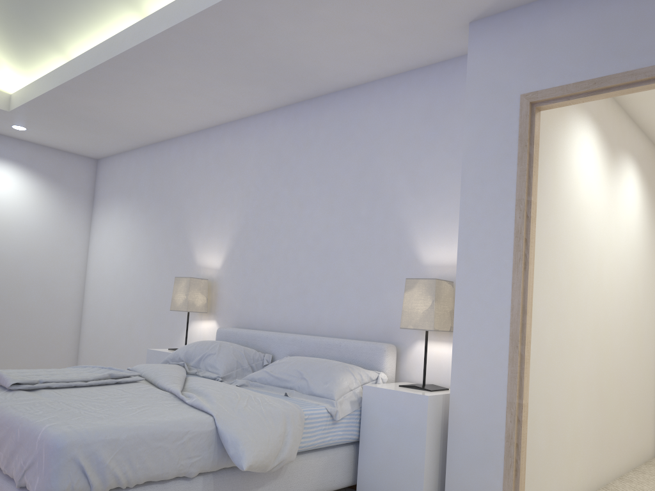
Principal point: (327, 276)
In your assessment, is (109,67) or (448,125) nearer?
(448,125)

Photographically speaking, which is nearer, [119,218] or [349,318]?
[349,318]

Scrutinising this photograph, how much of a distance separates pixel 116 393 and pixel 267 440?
2.57 feet

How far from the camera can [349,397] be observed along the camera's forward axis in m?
2.99

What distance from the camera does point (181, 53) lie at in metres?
3.49

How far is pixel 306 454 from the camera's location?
2747 millimetres

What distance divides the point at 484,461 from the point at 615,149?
2351 millimetres

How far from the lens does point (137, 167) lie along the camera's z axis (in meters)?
5.65

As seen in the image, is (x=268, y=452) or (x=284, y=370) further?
(x=284, y=370)

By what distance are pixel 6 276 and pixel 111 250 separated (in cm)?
101

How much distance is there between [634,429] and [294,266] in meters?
2.73

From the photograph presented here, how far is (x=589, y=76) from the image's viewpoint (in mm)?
2479

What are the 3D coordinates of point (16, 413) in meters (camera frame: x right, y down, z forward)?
(-1.16, 0.51, 2.11)

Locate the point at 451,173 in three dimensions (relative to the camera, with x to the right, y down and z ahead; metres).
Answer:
(0.71, -0.59, 3.24)

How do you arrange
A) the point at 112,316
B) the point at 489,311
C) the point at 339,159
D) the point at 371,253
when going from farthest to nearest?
the point at 112,316
the point at 339,159
the point at 371,253
the point at 489,311

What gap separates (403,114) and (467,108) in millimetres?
696

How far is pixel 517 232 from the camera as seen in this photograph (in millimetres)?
2624

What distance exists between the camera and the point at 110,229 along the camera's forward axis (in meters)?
5.90

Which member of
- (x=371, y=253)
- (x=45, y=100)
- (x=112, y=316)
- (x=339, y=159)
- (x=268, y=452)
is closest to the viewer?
(x=268, y=452)

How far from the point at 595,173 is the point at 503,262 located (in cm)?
125

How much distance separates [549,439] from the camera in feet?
9.50

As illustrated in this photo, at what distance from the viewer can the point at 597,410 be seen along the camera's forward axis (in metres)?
3.48

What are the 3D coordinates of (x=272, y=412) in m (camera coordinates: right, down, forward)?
(-0.25, 0.61, 2.54)
